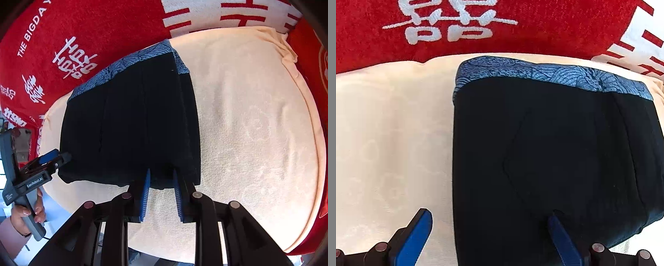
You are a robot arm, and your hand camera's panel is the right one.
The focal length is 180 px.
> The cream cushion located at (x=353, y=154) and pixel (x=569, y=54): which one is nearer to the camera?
cream cushion located at (x=353, y=154)
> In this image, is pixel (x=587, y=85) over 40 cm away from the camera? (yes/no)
No
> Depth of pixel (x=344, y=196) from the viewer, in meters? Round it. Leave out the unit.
0.16
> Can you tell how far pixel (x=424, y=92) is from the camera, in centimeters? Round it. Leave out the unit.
24
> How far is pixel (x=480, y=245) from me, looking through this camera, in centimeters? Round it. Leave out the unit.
10
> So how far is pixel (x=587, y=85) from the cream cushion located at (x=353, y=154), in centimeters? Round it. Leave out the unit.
32
